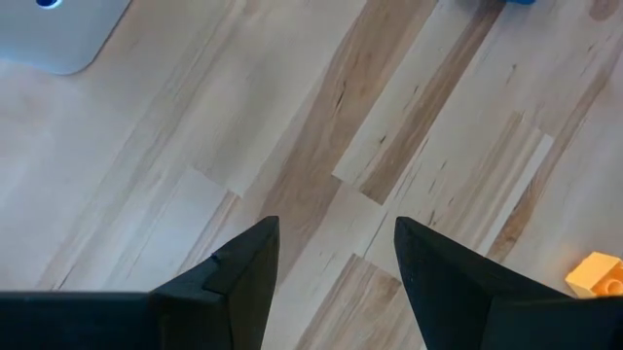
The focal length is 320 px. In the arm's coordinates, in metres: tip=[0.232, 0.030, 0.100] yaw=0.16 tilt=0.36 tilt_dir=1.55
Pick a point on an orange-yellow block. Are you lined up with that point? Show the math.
Orange-yellow block: pixel (596, 278)
Where the gripper would land: (318, 205)
Offset right in the picture ≈ 0.193 m
Offset up in the picture ≈ -0.051 m
Picture right, in the arm's axes = (cos(yaw), sin(yaw)) = (cos(0.16), sin(0.16)) = (0.987, 0.159)
Picture up, in the arm's axes = (-sin(yaw), cos(yaw)) = (-0.159, 0.987)
Move = offset right × picture right + offset up × picture up = 0.193 × (0.987, 0.159) + (-0.051) × (-0.159, 0.987) = (0.199, -0.020) m
Goal = tip + move = (0.232, 0.030) + (0.199, -0.020) = (0.431, 0.010) m
Length of the move = √(0.199² + (-0.020)²) = 0.200 m
Lined up (within 0.02 m)? 0.200 ≥ 0.02, so no
